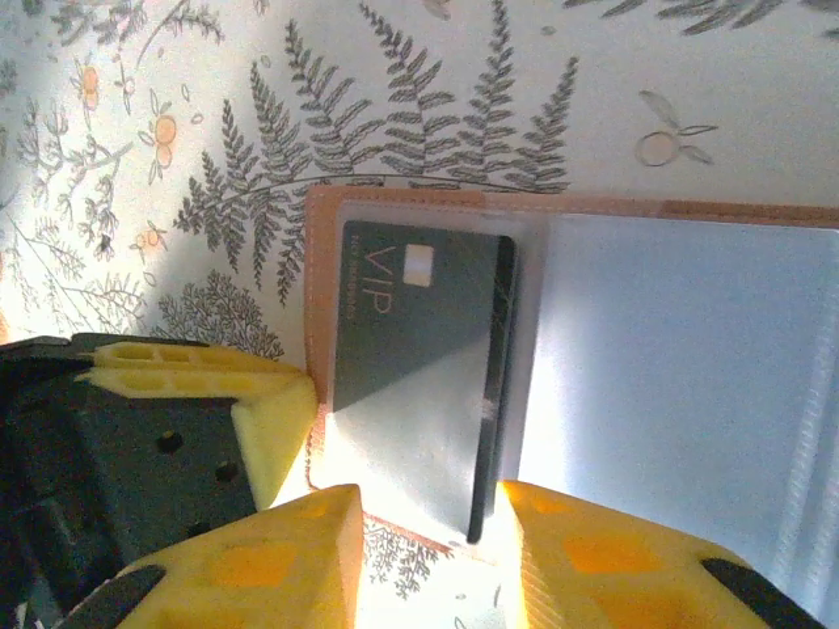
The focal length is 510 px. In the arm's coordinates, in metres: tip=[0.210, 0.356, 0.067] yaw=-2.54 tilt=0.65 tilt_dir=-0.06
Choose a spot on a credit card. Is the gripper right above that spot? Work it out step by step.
Credit card: pixel (426, 294)
Where the gripper would land: (519, 441)
Gap right in the picture: about -0.024 m
Gap up in the picture: about 0.039 m
Picture right, in the arm's axes = (cos(yaw), sin(yaw)) = (cos(-2.54), sin(-2.54)) = (-0.824, -0.566)
Picture up, in the arm's axes = (-sin(yaw), cos(yaw)) = (0.566, -0.824)
Move = gap right * picture right + gap up * picture up = -0.024 * (-0.824, -0.566) + 0.039 * (0.566, -0.824) = (0.042, -0.019) m
New position = tip + move = (0.210, 0.356) + (0.042, -0.019) = (0.252, 0.337) m
Distance to move = sqrt(0.042^2 + (-0.019)^2) = 0.046 m
Lined up (within 0.02 m)? 0.046 >= 0.02, so no
